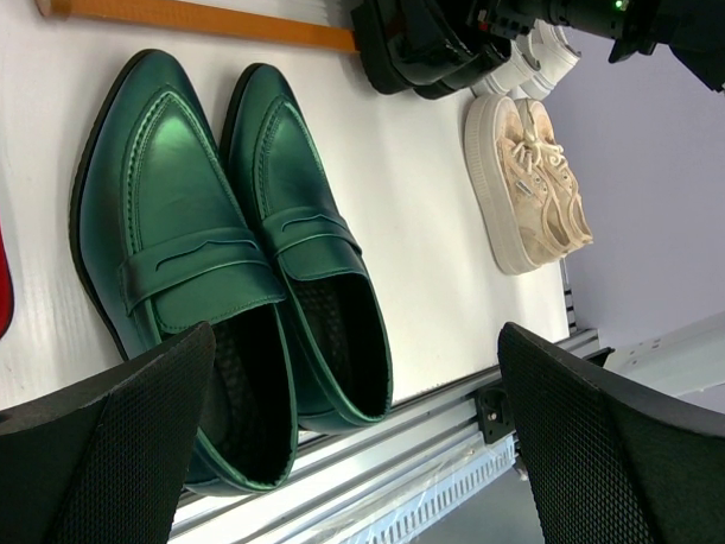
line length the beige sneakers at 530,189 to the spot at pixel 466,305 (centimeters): 17.2
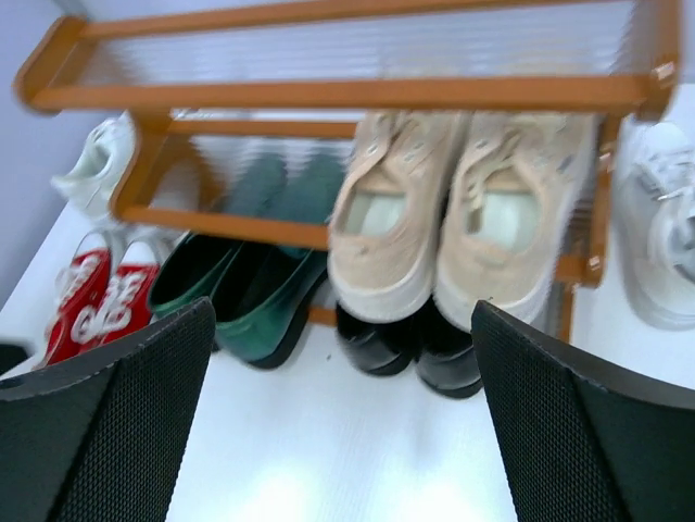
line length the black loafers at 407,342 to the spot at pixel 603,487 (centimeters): 33.7
